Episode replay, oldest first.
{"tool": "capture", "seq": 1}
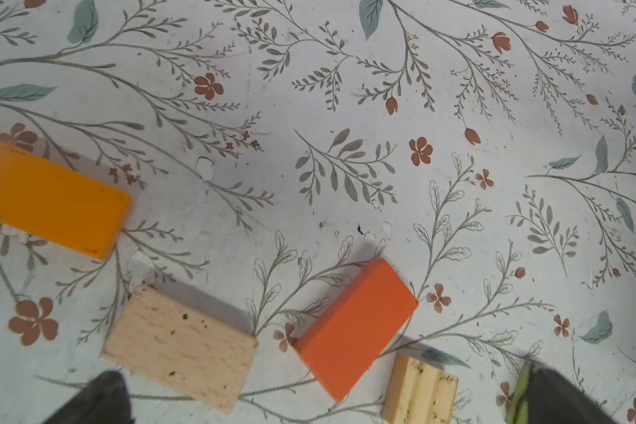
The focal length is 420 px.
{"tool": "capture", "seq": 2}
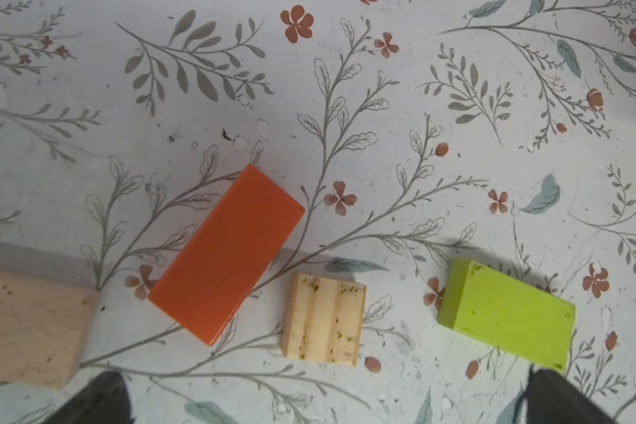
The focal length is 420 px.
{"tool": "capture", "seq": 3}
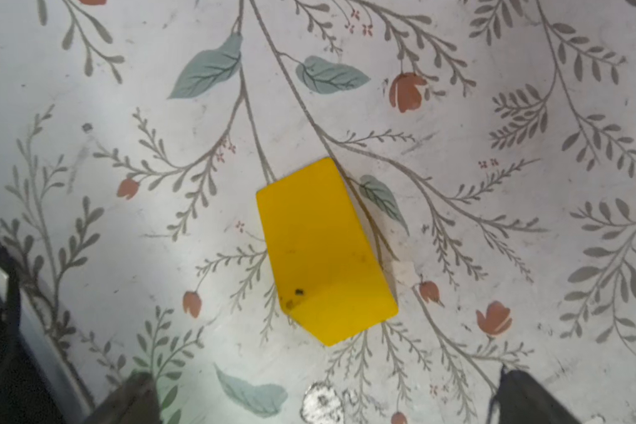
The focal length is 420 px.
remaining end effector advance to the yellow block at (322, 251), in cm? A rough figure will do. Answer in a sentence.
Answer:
For the fingertips to be even with the yellow block at (322, 251), the arm must advance 4 cm.
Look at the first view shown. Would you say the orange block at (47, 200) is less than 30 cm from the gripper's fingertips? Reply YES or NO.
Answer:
YES
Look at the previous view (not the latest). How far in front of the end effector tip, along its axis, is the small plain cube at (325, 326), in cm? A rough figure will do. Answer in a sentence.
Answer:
The approach depth from the fingertips to the small plain cube at (325, 326) is about 6 cm.
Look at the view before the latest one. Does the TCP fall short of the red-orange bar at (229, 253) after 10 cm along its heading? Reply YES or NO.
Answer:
NO
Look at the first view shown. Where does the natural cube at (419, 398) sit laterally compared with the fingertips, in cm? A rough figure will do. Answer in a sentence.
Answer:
Seen from the wrist camera, the natural cube at (419, 398) is offset from the fingertips by 4 cm right.
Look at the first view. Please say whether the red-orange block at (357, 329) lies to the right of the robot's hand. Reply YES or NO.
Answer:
YES
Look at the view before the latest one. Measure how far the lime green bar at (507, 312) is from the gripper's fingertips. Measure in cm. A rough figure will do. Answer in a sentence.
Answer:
The lime green bar at (507, 312) sits 13 cm from the gripper's fingertips.
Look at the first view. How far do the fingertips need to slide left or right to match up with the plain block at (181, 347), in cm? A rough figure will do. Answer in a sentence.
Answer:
Measured sideways from the fingers, the position of the plain block at (181, 347) is 6 cm left.
